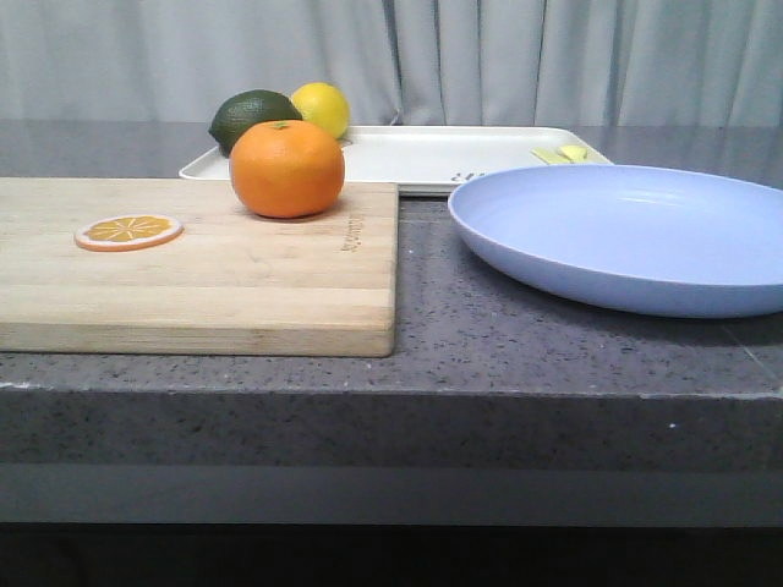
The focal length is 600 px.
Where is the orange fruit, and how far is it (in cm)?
(282, 169), 36.2 cm
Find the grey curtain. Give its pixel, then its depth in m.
(394, 62), 0.801 m
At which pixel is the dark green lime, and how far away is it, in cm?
(242, 111), 58.4 cm
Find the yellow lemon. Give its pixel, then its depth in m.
(319, 104), 0.638 m
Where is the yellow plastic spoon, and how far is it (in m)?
(574, 153), 0.601 m
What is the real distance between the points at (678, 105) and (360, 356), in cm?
74.9
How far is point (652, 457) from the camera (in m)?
0.254
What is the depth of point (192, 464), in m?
0.284
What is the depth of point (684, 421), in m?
0.246
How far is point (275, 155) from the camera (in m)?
0.362
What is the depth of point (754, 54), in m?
0.782
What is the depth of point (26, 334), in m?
0.262
